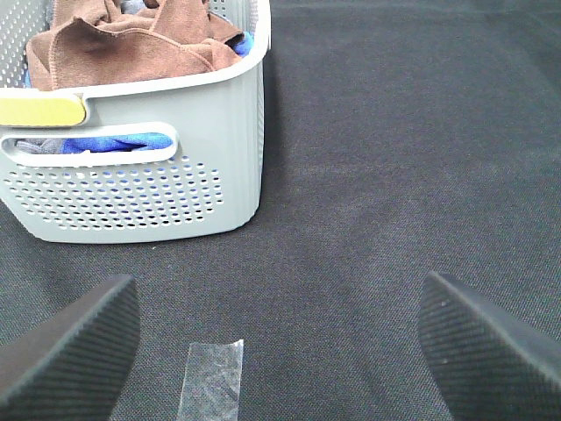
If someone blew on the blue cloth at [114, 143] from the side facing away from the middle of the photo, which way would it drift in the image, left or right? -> right
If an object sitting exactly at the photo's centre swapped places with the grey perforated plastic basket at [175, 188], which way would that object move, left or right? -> left
